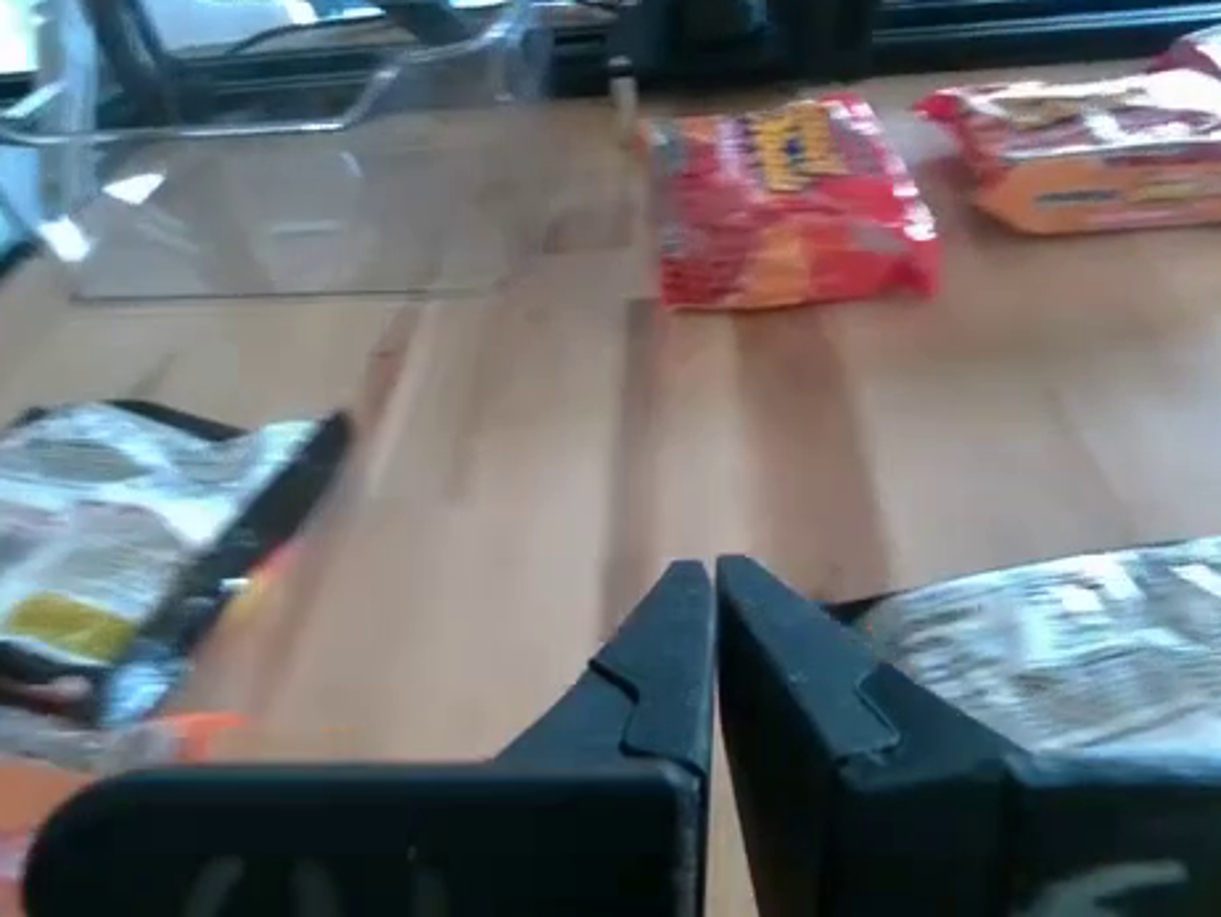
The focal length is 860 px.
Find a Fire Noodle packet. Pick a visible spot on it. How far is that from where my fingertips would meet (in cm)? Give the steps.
Where the fingertips would meet: pixel (720, 589), depth ≈ 10.9 cm
Fire Noodle packet: pixel (791, 215), depth ≈ 34.3 cm
Ahead = object depth - fingertip depth = 34.3 - 10.9 = 23.4 cm
Right of the fingertips ≈ 5.1 cm
Down from the fingertips ≈ -11.0 cm
Straight-line distance = √(ahead² + right² + down²) = √(23.4² + 5.1² + (-11.0)²) = 26.4 cm
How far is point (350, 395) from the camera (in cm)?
33.5
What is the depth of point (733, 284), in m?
0.34
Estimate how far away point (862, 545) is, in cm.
25.9
